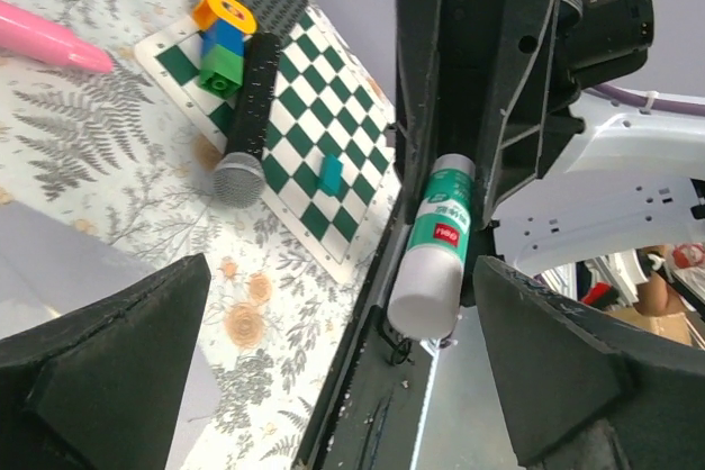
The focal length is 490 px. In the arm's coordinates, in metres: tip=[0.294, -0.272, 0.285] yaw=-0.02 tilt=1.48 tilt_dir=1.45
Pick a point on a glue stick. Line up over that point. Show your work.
Glue stick: pixel (427, 287)
Going straight down, the gripper lands at: (43, 391)
Gap right in the image ≈ 0.013 m
Gap up in the image ≈ -0.010 m (measured in the arm's xy plane; from this camera angle, the point appears above the landing spot)
Image right, in the arm's axes = (cos(yaw), sin(yaw)) = (cos(-0.02), sin(-0.02)) = (1.000, -0.020)
Image up, in the arm's axes = (-sin(yaw), cos(yaw)) = (0.020, 1.000)
Move = gap right × image right + gap up × image up = 0.013 × (1.000, -0.020) + (-0.010) × (0.020, 1.000) = (0.013, -0.010) m
Goal = tip + move = (0.294, -0.272) + (0.013, -0.010) = (0.307, -0.282) m
Length of the move = √(0.013² + (-0.010)²) = 0.016 m
Lined up before moving (within 0.02 m)? 0.016 < 0.02, so yes
